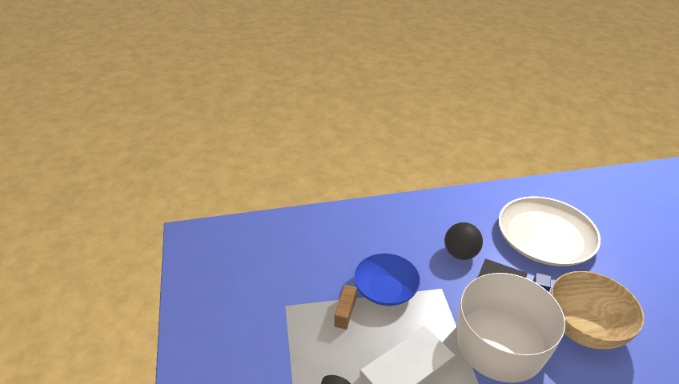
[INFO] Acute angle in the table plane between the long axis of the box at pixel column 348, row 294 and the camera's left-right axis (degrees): 75
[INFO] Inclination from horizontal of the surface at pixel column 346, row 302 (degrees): 0
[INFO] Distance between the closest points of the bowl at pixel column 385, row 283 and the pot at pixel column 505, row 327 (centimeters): 8.2
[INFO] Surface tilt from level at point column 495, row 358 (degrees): 87
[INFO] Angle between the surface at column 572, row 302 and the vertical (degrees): 46
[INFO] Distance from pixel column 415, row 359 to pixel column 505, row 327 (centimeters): 18.2
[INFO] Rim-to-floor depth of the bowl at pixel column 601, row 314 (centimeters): 6.2
